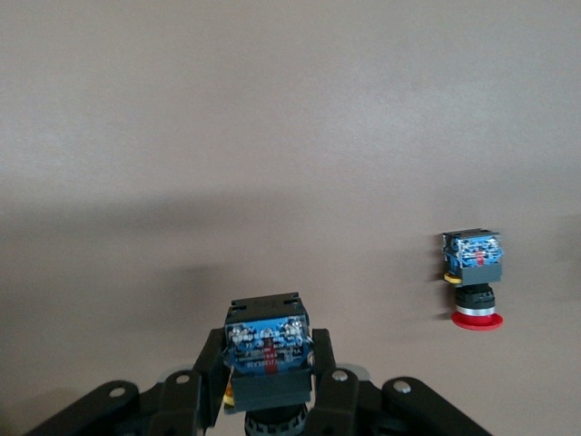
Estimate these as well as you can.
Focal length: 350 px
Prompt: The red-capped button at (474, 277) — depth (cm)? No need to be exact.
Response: about 27 cm

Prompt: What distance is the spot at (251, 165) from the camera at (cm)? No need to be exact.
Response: about 29 cm

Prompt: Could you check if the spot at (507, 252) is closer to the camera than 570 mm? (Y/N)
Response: Y

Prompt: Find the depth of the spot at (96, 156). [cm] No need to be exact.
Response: about 28 cm

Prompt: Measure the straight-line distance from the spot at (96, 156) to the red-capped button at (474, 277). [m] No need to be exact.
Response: about 0.32 m

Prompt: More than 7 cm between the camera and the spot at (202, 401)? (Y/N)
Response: Y

